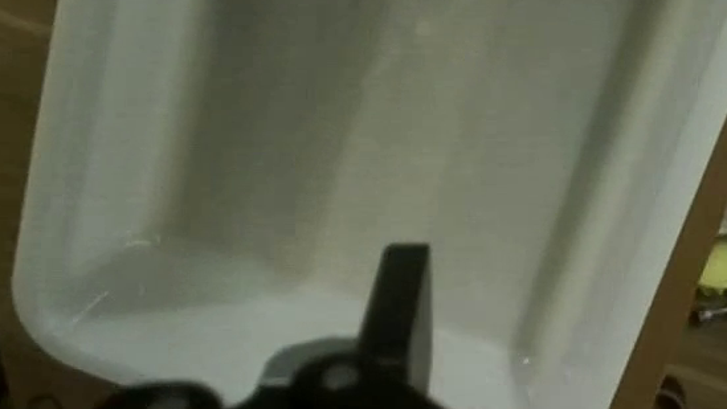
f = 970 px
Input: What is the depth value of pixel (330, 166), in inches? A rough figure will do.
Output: Somewhere near 19 inches.
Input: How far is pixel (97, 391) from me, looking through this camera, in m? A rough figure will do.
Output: I'd say 0.92 metres.
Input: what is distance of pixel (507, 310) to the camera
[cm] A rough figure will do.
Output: 47 centimetres or so.
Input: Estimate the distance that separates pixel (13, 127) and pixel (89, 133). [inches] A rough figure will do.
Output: About 18 inches, straight-line.
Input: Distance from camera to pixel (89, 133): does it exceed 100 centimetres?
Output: no
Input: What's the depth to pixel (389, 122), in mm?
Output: It's roughly 471 millimetres from the lens.
